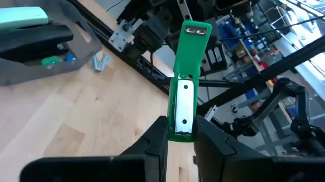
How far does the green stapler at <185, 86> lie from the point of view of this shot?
approximately 3.8 inches
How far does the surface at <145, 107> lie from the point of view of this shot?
approximately 19.8 inches
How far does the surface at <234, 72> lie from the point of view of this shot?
approximately 195.7 inches
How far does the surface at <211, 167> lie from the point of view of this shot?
approximately 2.8 inches
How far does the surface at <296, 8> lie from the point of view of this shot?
approximately 167.3 inches
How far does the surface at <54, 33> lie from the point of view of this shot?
approximately 12.6 inches
